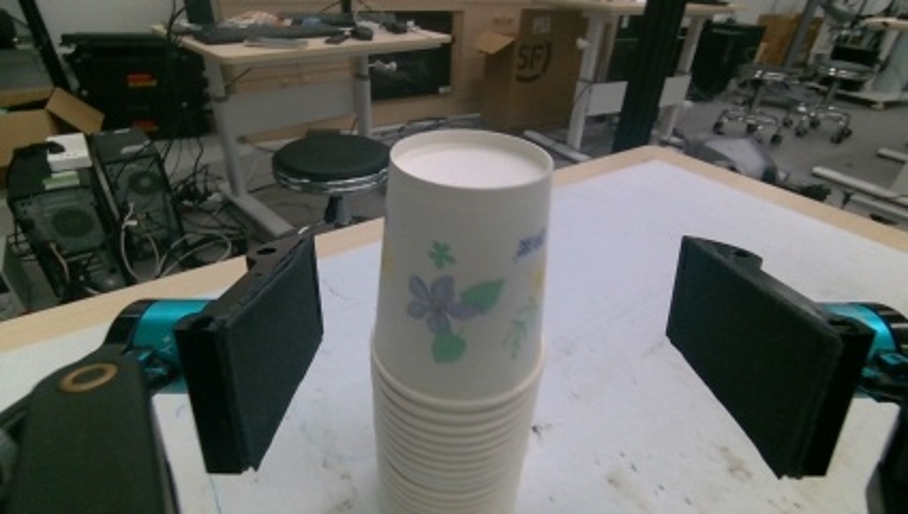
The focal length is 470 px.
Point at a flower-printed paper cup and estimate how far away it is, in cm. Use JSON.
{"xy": [459, 318], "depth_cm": 14.9}
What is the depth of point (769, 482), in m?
0.261
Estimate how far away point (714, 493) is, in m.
0.255
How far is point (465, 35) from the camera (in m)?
2.766
